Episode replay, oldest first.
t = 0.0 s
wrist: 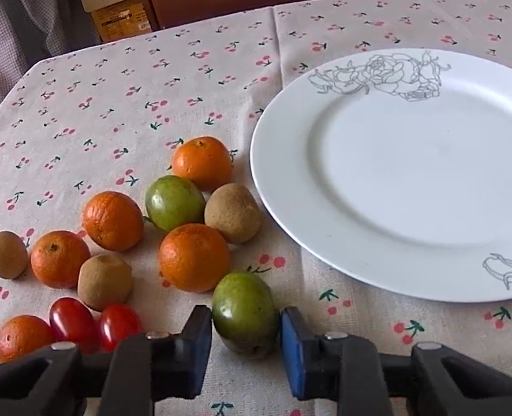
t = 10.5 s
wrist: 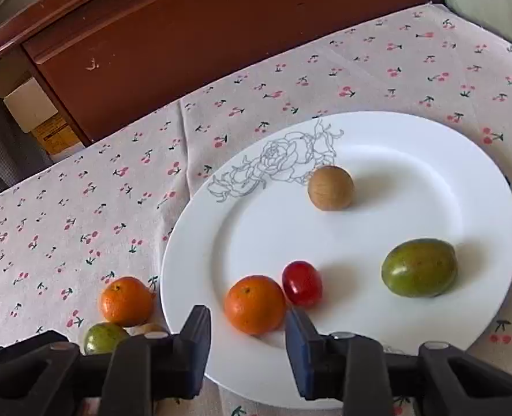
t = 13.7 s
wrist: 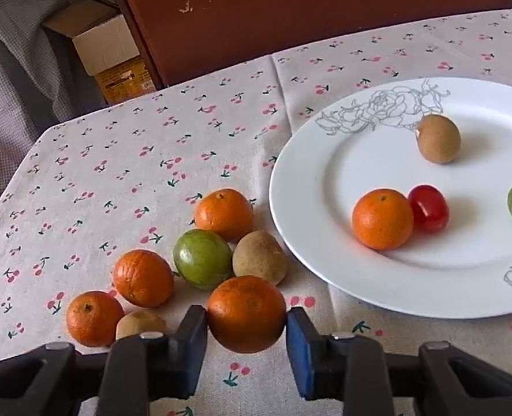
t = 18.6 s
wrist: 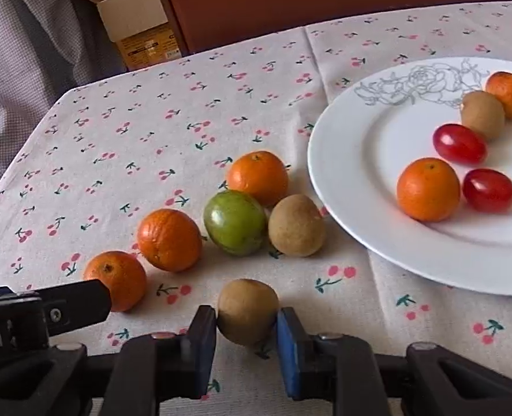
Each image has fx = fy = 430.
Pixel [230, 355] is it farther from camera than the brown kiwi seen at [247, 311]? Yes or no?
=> Yes
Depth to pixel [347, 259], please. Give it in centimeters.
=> 19.0
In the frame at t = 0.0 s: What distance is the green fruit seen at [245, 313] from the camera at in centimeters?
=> 13.7
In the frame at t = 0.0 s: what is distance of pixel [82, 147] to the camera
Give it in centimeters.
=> 29.7
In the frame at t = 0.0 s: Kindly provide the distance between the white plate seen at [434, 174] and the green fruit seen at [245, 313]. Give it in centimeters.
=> 13.1
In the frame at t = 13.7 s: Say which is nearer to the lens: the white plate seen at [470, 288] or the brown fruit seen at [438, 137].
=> white plate
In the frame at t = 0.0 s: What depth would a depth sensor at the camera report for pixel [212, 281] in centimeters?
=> 18.3
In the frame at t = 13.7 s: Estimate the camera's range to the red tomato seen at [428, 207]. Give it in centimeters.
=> 19.4
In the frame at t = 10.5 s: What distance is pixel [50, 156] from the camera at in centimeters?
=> 64.8
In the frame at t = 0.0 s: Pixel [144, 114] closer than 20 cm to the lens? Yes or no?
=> No
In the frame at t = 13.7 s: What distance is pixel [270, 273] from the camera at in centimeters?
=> 20.2
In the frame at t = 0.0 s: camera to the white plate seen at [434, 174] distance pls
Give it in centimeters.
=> 21.0
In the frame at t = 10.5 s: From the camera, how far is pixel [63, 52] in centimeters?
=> 41.0
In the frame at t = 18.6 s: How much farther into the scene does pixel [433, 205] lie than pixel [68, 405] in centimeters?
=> 10.5
